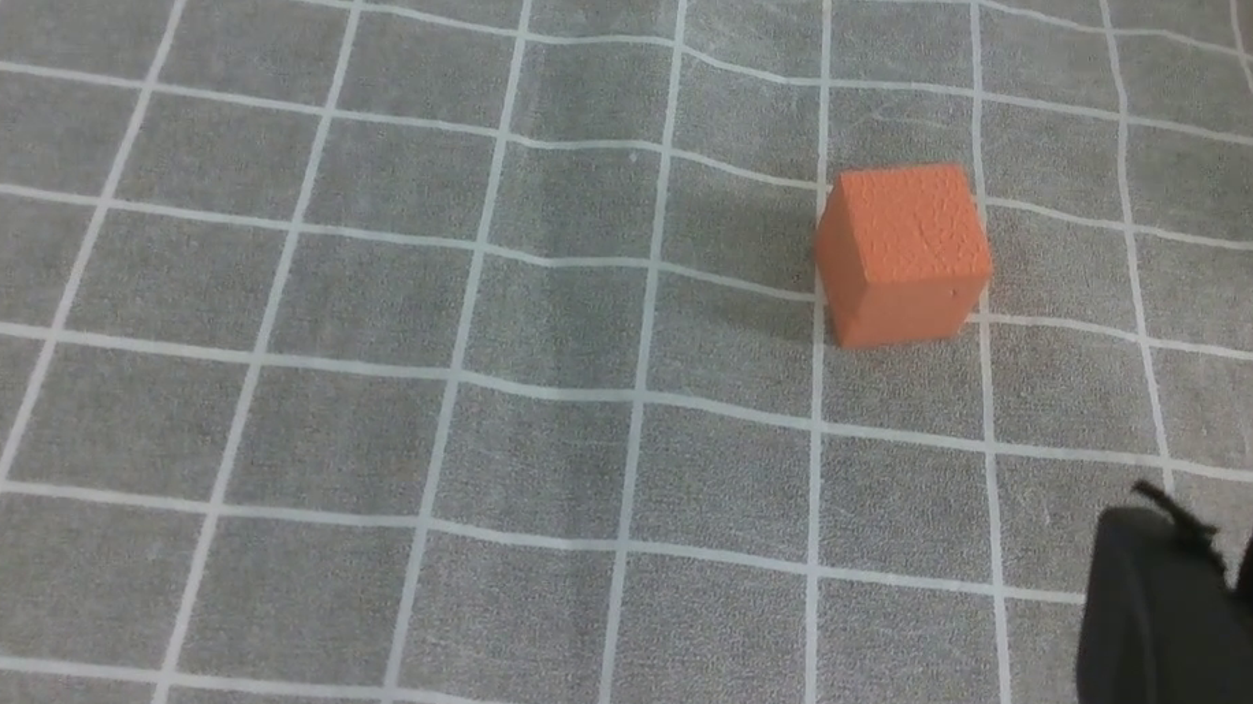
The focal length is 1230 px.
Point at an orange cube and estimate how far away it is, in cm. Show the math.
Pixel: (906, 261)
Edge pixels: (893, 170), (913, 341)
Apparent size = sqrt((913 - 893)^2 + (341 - 170)^2) = 172 px
True size: about 4.8 cm
Depth = focal length * true size / apparent size = 1230 * 4.8 / 172 = 34.3 cm
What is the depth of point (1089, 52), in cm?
41.0
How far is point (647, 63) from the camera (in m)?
0.372
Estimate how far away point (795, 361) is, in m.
0.335
